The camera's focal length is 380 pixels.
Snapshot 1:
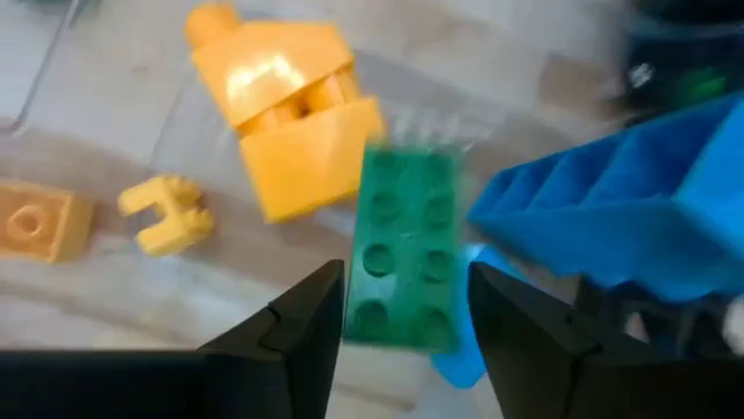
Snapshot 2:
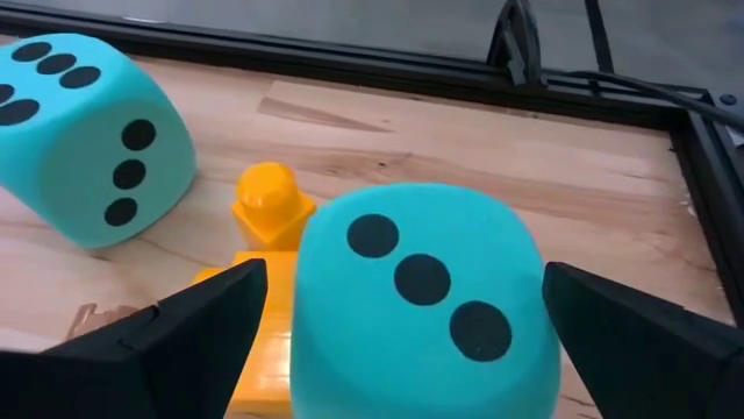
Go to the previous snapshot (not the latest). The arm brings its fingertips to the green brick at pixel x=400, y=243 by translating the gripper 0.003 meters to the left, 0.013 meters up and 0.007 meters back.
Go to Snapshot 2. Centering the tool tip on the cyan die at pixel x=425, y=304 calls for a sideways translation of 0.004 meters to the right.
